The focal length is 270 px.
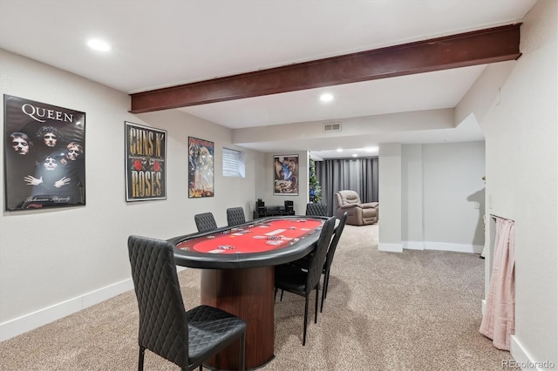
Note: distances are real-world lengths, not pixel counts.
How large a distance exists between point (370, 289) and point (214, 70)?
307 centimetres

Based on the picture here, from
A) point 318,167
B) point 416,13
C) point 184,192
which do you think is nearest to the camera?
point 416,13

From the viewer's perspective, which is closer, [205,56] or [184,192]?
[205,56]

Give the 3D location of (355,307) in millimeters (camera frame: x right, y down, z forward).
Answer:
(797, 1280, 2846)

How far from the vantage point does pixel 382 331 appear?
94.4 inches

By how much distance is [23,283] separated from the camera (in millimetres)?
2438

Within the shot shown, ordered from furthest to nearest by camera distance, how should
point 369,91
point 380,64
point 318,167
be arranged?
point 318,167 > point 369,91 > point 380,64

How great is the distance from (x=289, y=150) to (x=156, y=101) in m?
3.54

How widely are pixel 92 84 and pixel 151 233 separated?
1.94m

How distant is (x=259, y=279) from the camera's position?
195cm

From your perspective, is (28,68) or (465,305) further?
(465,305)

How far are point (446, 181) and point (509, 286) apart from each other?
3665 mm

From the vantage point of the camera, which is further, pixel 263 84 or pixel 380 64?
pixel 263 84

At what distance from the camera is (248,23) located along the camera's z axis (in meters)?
1.92

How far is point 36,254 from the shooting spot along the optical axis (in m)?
2.52

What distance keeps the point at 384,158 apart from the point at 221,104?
3255mm

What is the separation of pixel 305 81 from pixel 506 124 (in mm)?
1668

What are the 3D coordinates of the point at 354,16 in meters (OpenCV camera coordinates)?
(0.51, -1.14, 1.83)

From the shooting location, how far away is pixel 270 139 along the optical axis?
5.18 m

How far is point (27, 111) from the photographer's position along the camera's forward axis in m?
2.45

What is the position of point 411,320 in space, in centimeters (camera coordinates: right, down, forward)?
(127, 128, 260)

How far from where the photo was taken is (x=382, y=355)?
2062 mm

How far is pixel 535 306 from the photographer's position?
5.69 ft
